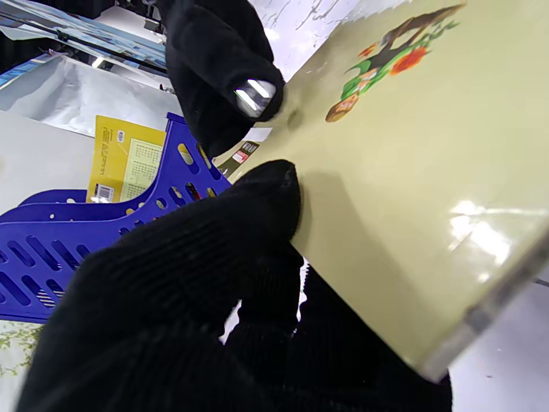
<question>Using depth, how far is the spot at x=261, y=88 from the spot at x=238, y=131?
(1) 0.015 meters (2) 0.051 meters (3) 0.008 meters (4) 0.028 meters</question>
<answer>2</answer>
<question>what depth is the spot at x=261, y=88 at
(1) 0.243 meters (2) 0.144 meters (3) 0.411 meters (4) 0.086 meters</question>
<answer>2</answer>
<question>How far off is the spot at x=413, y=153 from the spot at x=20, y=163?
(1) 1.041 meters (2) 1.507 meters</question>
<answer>1</answer>
